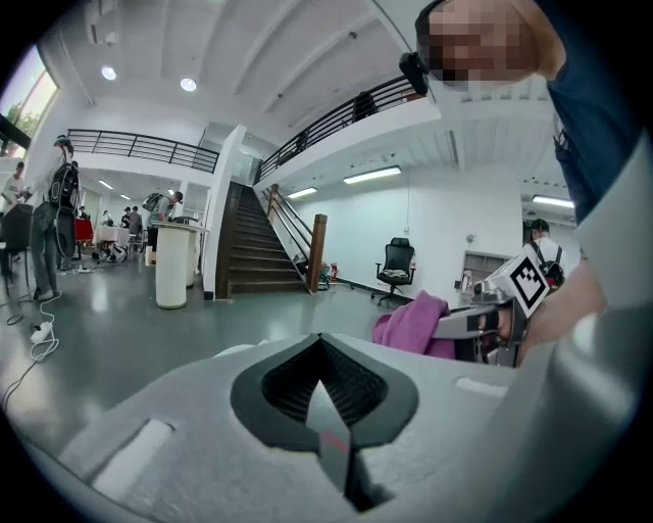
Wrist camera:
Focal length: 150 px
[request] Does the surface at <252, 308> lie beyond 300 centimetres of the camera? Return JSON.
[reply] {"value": false}
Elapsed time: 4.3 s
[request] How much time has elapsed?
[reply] 4.3 seconds
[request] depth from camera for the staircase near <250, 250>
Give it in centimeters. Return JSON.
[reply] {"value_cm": 248}
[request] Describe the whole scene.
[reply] This is a wide fisheye view of a large, bright indoor space with white walls, a grey floor and an upper level with railings. Several people are standing or working in the background, some wearing backpacks. In front, a person leans in on the right, near a gripper device and a purple cloth.
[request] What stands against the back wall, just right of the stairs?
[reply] It is a black office chair on wheels.
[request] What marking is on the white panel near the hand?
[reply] It has a black square with a blocky white pattern inside, like a printed tracking marker.
